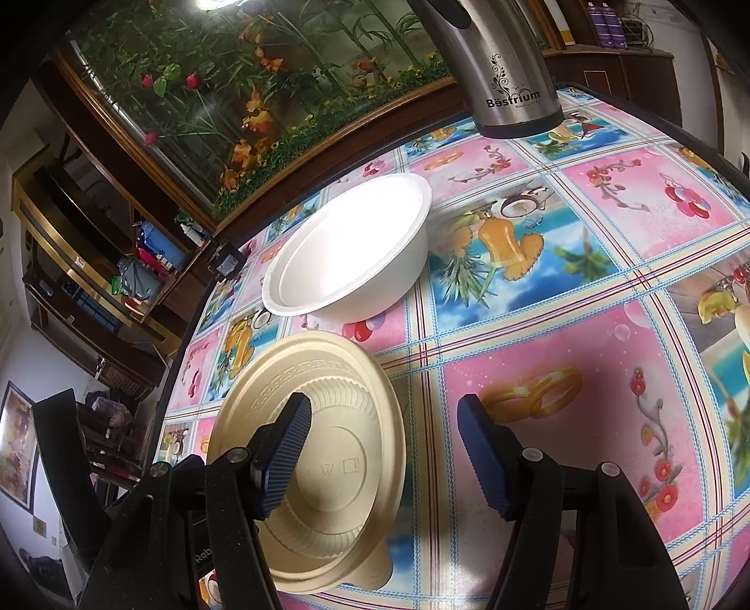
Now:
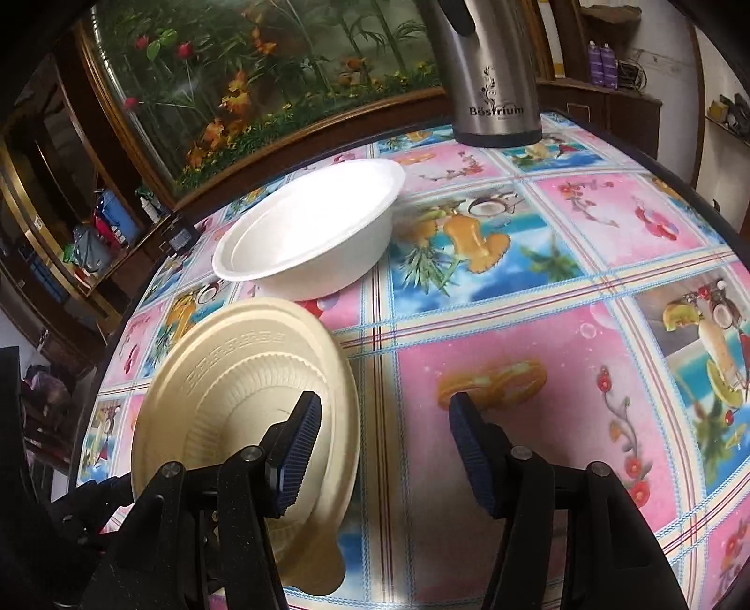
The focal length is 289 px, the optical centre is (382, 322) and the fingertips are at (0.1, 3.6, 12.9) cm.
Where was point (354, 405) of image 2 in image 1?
[398, 420]
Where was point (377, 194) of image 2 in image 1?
[408, 215]
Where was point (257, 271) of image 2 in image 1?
[305, 305]
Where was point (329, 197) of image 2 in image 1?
[364, 216]
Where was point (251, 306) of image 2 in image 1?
[302, 339]
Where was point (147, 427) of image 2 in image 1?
[219, 451]
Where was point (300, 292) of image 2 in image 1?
[348, 316]
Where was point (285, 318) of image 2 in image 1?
[332, 348]
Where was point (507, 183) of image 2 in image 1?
[535, 176]
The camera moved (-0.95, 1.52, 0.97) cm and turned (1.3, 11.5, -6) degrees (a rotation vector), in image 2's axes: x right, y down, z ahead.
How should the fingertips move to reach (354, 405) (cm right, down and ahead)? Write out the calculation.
In image 1: (398, 420)
Lens distortion: too large to triangulate
Estimated depth ≈ 9.7 cm
Right of the camera = (x − centre x) × depth ÷ focal length = (354 − 382) × 9.7 ÷ 289 = -0.9 cm
Down from the camera = (y − centre y) × depth ÷ focal length = (405 − 322) × 9.7 ÷ 289 = 2.8 cm
From the fingertips = (right, down, depth) − fingertips = (-0.9, 2.8, 9.7) − (0.1, 3.6, 12.9) = (-1.0, -0.8, -3.2) cm
If I closed now, would that point be between the fingertips? maybe
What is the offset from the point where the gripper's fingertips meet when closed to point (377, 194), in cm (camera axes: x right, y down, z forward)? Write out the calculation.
In image 1: (408, 215)
Lens distortion: too large to triangulate
Estimated depth ≈ 20.7 cm
Right of the camera ≈ -0.4 cm
Down from the camera ≈ -9.9 cm
From the fingertips = (right, down, depth) − fingertips = (-0.4, -9.9, 20.7) − (0.1, 3.6, 12.9) = (-0.5, -13.5, 7.8) cm
If I closed now, would that point be between the fingertips? no
